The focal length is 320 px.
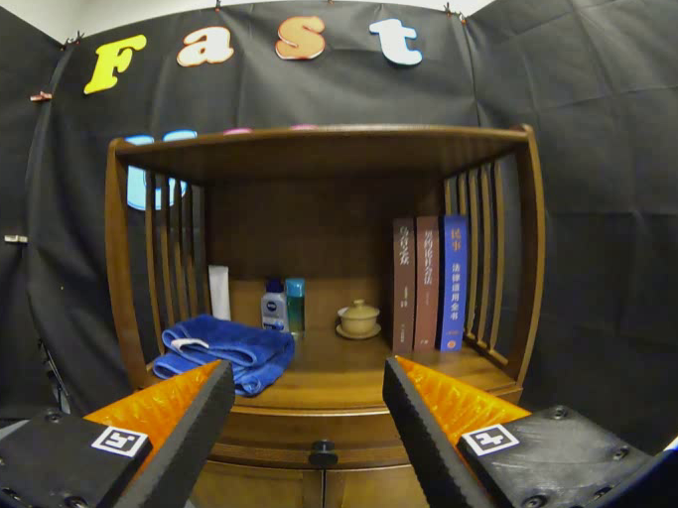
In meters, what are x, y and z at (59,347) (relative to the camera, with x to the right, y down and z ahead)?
(-1.142, 0.487, 0.916)

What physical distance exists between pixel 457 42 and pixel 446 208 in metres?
1.01

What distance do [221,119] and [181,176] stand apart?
59.9 centimetres

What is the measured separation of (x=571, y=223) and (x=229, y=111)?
47.22 inches

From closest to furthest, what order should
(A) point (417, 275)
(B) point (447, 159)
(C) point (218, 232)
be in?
1. (B) point (447, 159)
2. (A) point (417, 275)
3. (C) point (218, 232)

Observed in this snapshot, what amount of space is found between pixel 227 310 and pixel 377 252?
354mm

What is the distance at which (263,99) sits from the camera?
985 mm

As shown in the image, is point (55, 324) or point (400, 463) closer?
point (400, 463)

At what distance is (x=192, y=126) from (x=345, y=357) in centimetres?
99.0

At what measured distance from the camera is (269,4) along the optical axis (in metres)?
0.95

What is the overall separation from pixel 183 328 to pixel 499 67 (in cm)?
139.1

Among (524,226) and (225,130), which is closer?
(524,226)

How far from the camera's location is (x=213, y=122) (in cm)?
98.1

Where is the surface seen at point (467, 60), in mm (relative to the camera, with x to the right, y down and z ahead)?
(557, -896, 1033)

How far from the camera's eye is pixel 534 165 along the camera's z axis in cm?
35.9

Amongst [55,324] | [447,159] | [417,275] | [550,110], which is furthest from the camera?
[55,324]

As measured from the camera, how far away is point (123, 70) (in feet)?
2.97

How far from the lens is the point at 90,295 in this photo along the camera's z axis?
97.7cm

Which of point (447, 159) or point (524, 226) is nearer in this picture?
point (524, 226)

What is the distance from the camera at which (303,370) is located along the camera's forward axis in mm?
490

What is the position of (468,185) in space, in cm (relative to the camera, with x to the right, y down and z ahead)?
(24.4, -14.3, 56.3)

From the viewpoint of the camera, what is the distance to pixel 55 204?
897mm

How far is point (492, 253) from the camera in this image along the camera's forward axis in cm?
51.3
